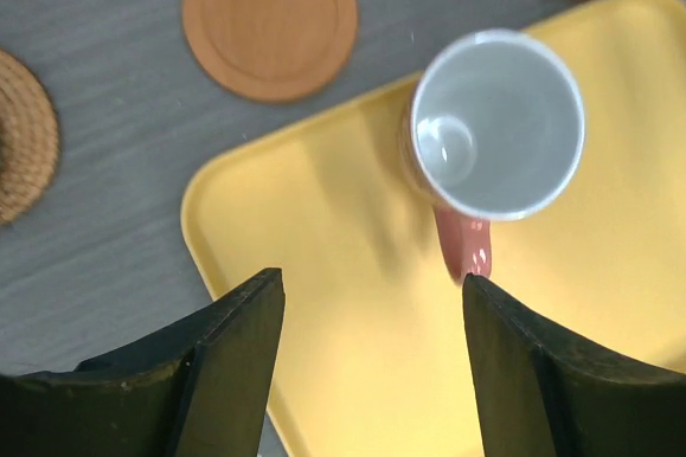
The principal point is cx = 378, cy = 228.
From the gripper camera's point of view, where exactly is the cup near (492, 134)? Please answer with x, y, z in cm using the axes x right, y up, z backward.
(5.7, 4.7, -23.0)

